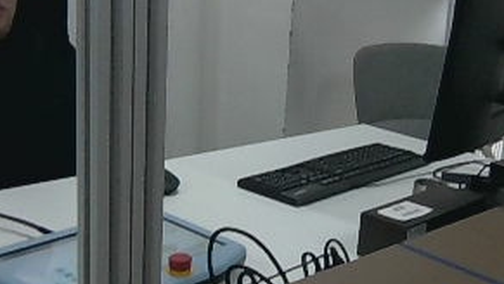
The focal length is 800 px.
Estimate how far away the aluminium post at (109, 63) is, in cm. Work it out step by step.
Real size ≈ 6.6 cm
Edge pixels: (78, 63), (167, 63)
Size in the image = 167 − 78 = 89 px
Depth = focal length × real size ÷ size in the image = 800 × 6.6 ÷ 89 = 59.3 cm
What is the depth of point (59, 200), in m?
1.307
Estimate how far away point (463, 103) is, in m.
1.208
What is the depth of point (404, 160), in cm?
160.2
